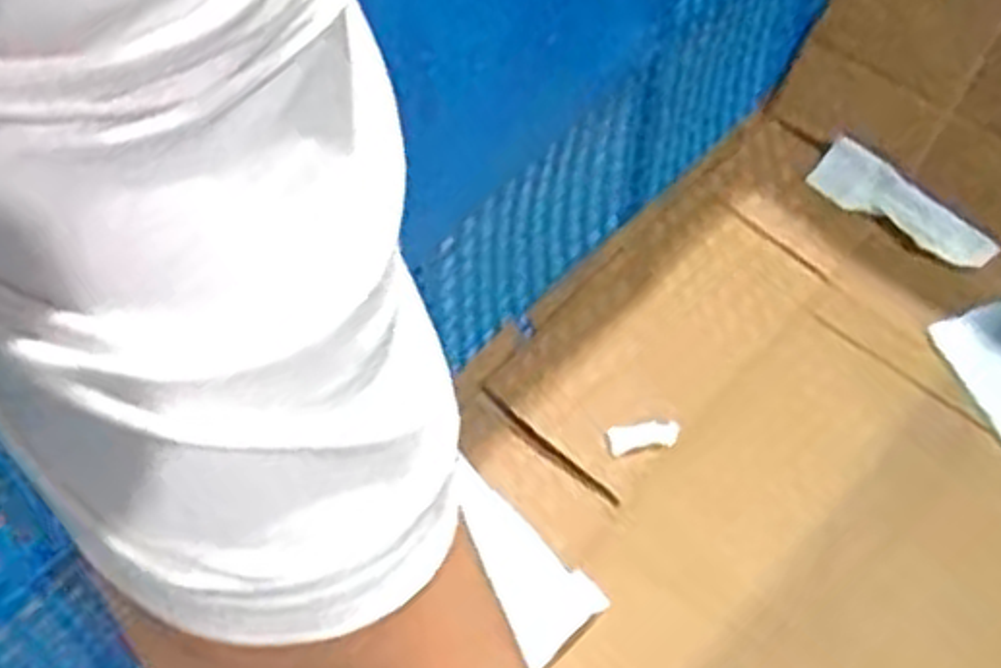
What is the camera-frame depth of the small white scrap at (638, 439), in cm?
64.2
